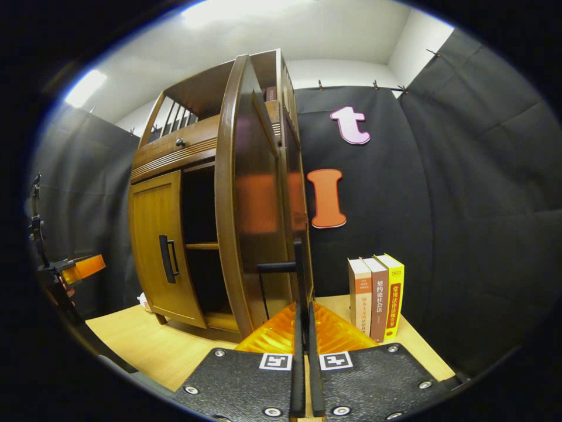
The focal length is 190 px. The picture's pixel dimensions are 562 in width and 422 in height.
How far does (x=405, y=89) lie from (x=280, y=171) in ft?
3.931

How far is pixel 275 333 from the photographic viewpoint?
84 mm

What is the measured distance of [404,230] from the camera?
0.714 m

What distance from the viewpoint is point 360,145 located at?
0.812m

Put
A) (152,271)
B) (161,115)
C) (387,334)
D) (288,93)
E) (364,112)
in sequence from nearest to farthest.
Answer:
(387,334) < (152,271) < (288,93) < (364,112) < (161,115)

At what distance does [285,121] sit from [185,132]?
30.1cm

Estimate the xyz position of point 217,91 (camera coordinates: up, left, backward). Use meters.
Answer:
(0.649, 0.327, -0.690)

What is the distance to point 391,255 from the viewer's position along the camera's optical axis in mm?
719

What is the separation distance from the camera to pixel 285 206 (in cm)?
36.1

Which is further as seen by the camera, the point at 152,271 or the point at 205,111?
the point at 205,111

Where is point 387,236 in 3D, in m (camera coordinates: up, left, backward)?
(-0.130, -0.476, -0.735)

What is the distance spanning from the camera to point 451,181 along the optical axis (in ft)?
1.845

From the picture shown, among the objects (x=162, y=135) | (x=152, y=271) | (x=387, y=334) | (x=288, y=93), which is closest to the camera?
(x=387, y=334)

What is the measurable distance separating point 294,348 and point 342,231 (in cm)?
76.4

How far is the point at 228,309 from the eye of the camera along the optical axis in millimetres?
479

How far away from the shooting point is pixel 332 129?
2.782ft

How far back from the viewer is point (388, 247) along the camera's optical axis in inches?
28.65

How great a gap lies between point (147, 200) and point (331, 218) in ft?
2.333

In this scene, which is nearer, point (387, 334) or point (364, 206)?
point (387, 334)

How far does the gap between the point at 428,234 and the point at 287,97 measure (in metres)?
0.883

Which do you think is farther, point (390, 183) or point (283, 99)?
point (390, 183)

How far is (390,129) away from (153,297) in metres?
1.347

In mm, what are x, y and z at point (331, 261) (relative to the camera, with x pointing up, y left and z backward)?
(-253, -222, -779)
